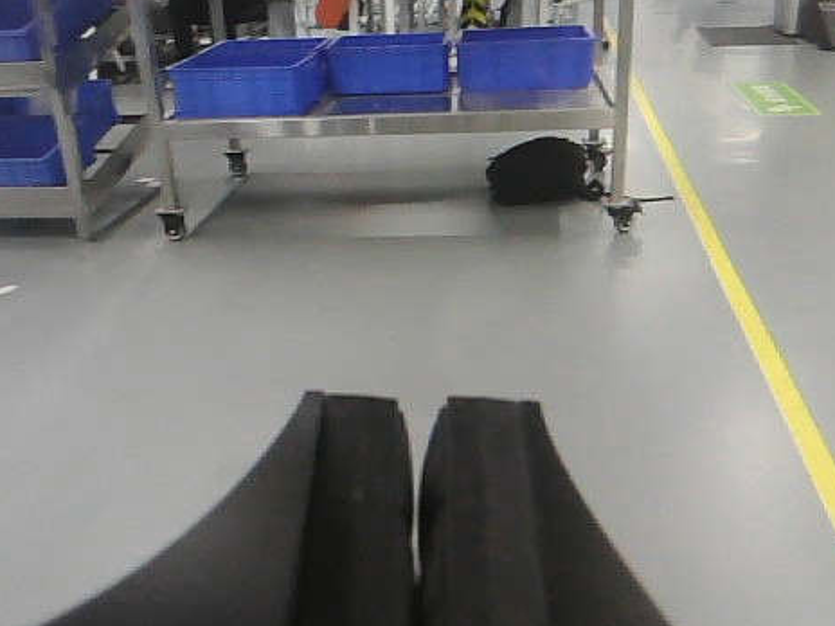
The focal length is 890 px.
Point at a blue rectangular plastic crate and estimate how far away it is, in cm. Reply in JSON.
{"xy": [411, 60], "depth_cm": 289.5}
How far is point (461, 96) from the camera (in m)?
2.841
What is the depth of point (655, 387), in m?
1.876
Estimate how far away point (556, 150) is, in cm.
293.7
